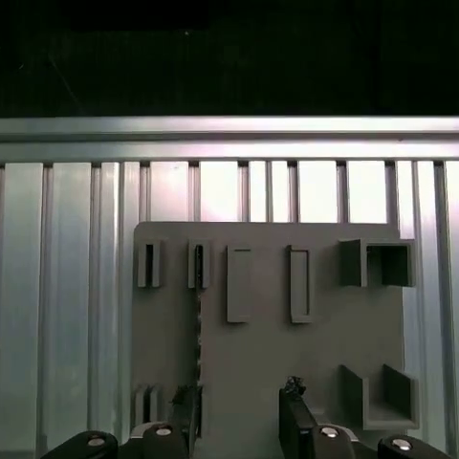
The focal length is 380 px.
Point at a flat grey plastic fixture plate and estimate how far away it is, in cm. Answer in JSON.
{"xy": [266, 374], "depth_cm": 28.8}
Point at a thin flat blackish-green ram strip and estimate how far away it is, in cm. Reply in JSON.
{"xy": [197, 316], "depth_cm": 28.4}
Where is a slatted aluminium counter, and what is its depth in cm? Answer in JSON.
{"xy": [18, 316], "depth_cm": 29.5}
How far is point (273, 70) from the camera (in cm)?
114.9
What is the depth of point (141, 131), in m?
0.305
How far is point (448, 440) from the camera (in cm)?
29.2
